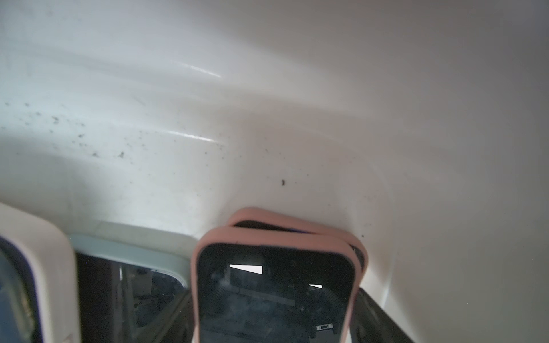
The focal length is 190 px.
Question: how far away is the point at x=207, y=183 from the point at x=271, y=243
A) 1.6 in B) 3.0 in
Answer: A) 1.6 in

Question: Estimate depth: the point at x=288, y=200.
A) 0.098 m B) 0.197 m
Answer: A) 0.098 m

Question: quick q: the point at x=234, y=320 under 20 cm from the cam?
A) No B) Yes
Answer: B) Yes

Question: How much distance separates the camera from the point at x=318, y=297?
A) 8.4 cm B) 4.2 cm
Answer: A) 8.4 cm

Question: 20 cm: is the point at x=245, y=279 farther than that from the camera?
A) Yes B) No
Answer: B) No

